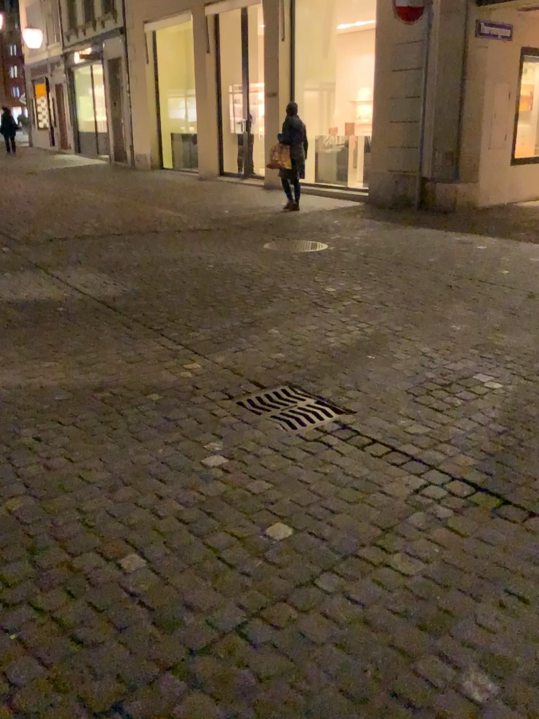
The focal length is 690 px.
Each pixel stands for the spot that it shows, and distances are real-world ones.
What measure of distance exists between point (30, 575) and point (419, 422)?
1.80 metres

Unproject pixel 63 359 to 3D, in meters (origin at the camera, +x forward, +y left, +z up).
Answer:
(3.98, 1.18, 0.00)

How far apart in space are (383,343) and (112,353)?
1631 mm

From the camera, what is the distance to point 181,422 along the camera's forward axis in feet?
10.5

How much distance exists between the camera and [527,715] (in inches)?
62.5

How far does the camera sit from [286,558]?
218 centimetres

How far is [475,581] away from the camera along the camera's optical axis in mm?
2066

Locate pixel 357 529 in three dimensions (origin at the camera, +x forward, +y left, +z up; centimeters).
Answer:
(234, -30, -57)

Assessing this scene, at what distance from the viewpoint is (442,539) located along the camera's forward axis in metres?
2.28

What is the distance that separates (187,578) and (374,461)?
1.03 meters

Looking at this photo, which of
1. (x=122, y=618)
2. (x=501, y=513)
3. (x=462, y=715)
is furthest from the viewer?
(x=501, y=513)

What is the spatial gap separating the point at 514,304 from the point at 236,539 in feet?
11.1

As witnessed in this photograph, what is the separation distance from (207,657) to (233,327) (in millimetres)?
2965

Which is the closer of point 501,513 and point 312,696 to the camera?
point 312,696

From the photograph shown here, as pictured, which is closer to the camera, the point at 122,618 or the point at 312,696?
the point at 312,696

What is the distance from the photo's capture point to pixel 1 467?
2767 mm

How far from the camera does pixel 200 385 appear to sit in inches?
143

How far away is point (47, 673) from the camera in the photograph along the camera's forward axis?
1.73 meters

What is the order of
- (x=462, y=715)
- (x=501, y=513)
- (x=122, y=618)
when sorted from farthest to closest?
(x=501, y=513) → (x=122, y=618) → (x=462, y=715)

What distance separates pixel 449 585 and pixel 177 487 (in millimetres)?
1058

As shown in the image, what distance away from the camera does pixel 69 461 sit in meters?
2.82

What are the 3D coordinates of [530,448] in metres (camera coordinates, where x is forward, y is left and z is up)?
(2.90, -1.09, -0.37)

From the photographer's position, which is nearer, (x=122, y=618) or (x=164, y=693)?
(x=164, y=693)
